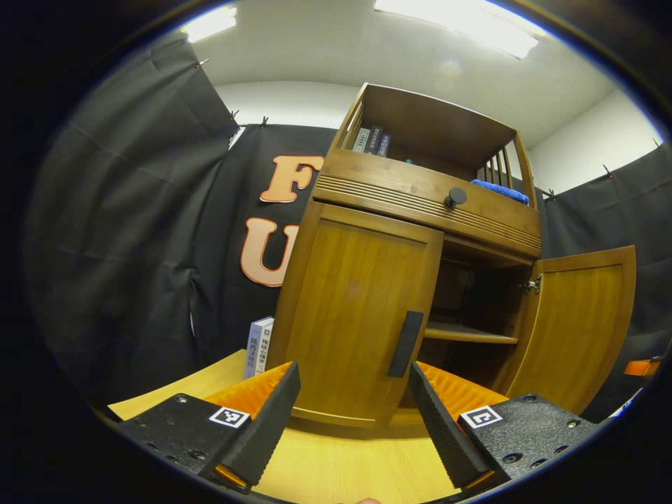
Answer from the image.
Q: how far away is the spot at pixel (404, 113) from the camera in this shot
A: 66.3 cm
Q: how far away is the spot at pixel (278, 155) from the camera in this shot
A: 103.0 cm
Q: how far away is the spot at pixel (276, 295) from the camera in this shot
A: 94.7 cm
